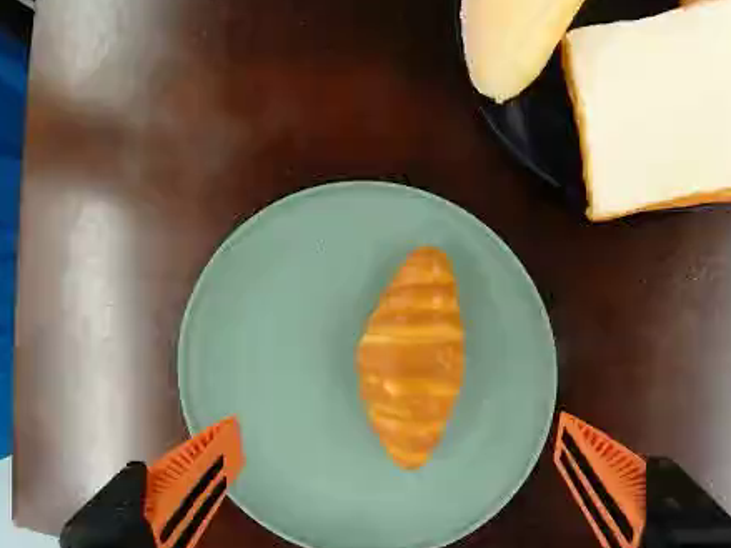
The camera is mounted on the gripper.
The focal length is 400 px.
Prompt: Which of these is closer to the viewer: the black plate at [522, 134] or the croissant at [412, 358]? Reply in plain English.
Response: Comparing the black plate at [522, 134] and the croissant at [412, 358], the smaller distance from the camera belongs to the croissant.

Prompt: Depth reading at the point at [380, 230]? (Unit: centimeters) Reply in plain English.
Response: Seen from the camera, the point at [380, 230] lies at a depth of 27.6 centimetres.

Prompt: Camera-to-green plate at [248, 320] range? (Unit: centimeters) Reply in plain English.
Response: In camera coordinates, the green plate at [248, 320] has a depth of 28.9 centimetres.

Prompt: How far from the camera would you say the point at [448, 298] is? (Unit: centimeters) Reply in plain English.
Response: The z-distance from the camera to the point at [448, 298] is 24.2 centimetres.

